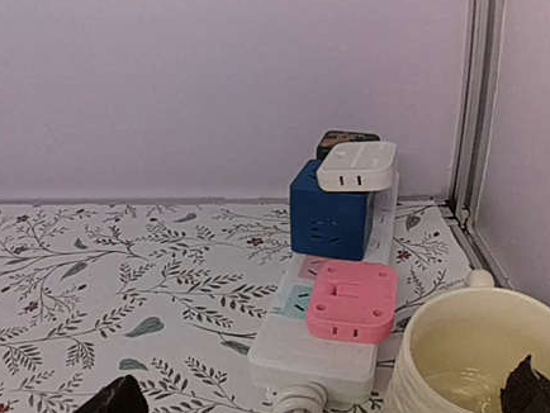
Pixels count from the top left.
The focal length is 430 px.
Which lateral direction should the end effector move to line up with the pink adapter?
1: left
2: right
2
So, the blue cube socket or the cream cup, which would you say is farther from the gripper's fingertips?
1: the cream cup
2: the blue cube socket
2
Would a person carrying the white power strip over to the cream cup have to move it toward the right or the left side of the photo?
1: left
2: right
2
